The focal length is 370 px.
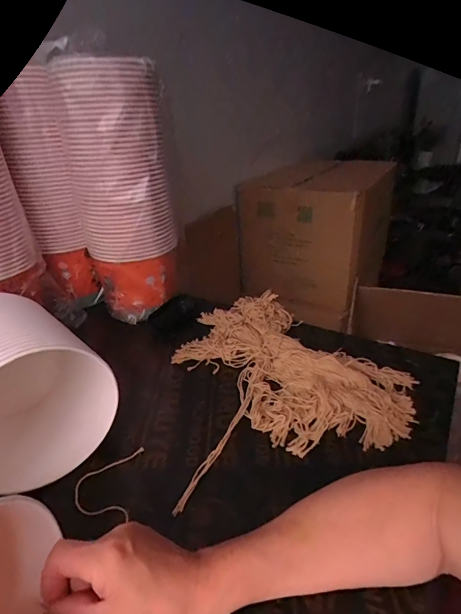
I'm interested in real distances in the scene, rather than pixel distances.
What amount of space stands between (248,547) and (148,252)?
48.5 cm

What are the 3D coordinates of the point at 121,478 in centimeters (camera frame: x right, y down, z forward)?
(-12.3, 19.3, 41.5)

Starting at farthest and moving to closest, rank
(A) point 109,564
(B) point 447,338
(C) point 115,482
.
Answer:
(B) point 447,338 → (C) point 115,482 → (A) point 109,564

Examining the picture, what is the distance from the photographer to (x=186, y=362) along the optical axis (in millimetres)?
591

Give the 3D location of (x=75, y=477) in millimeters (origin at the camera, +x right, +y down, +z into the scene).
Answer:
(-173, 190, 412)

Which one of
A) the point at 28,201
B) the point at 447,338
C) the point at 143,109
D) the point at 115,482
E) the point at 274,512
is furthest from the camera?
the point at 447,338

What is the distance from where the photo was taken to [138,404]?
20.36 inches

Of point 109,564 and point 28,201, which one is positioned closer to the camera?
point 109,564

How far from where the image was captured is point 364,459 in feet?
1.380

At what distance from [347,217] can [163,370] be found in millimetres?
730

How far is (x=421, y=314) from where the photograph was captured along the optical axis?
3.582 feet

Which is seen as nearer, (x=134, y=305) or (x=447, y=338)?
(x=134, y=305)

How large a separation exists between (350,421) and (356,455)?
42mm

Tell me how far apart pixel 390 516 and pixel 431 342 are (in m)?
0.980

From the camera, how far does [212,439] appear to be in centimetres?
45.7

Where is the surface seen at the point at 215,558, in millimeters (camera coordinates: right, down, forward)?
(-11, 198, 290)

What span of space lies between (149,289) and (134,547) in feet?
1.527

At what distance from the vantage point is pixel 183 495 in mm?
388

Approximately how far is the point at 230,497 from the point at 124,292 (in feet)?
1.341

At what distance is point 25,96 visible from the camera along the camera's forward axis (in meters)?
0.594

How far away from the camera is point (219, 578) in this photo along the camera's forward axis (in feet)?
0.903

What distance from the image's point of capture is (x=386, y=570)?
288 millimetres

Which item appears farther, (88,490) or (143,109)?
(143,109)
